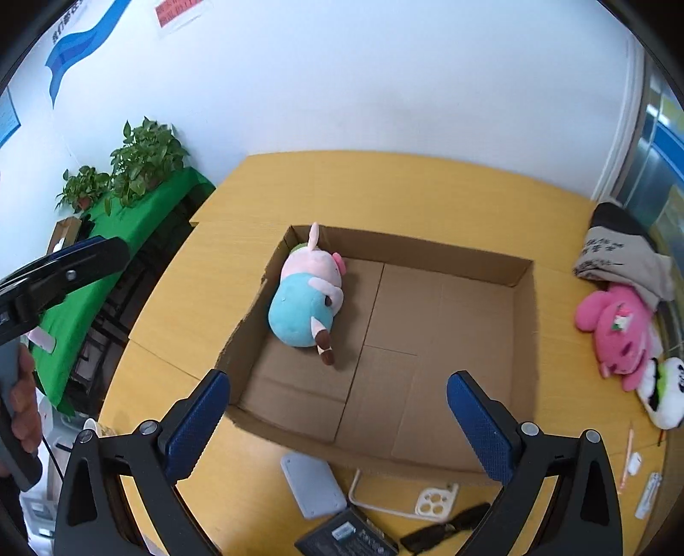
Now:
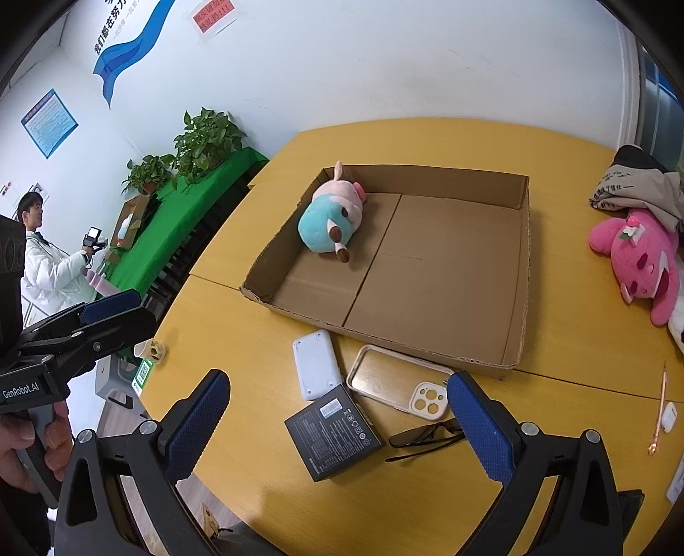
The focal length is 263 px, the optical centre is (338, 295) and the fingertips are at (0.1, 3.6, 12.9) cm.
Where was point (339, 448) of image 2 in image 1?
out of view
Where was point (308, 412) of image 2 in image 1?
[319, 536]
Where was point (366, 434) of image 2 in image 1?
[383, 548]
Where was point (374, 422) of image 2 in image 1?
[384, 529]
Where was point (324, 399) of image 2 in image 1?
[334, 522]
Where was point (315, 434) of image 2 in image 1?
[331, 554]
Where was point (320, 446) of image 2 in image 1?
out of view
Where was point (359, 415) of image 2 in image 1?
[372, 533]
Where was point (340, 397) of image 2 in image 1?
[351, 520]
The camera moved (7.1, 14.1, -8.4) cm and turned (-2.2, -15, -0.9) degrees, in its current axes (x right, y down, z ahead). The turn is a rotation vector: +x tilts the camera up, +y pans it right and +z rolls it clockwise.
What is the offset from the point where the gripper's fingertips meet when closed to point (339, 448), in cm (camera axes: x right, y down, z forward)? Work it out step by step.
Match in image 1: out of view, so can't triangulate
Depth by eye ~ 28.2 cm
Right of the camera ~ 0.1 cm
Down from the camera ~ 18.7 cm
Offset = (right, down, depth) - fingertips = (0.1, 18.7, 28.2) - (0.1, 3.6, 12.9) = (0.0, 15.1, 15.3) cm
Is that point where the fingertips would close? no
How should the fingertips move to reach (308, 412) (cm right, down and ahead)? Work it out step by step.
Match in image 1: (319, 536)
Lens distortion: too large to triangulate
Depth by eye ~ 32.1 cm
Right of the camera ~ -4.0 cm
Down from the camera ~ 15.5 cm
Offset = (right, down, depth) - fingertips = (-4.0, 15.5, 32.1) - (0.1, 3.6, 12.9) = (-4.1, 11.9, 19.2) cm
Is that point where the fingertips would close? no
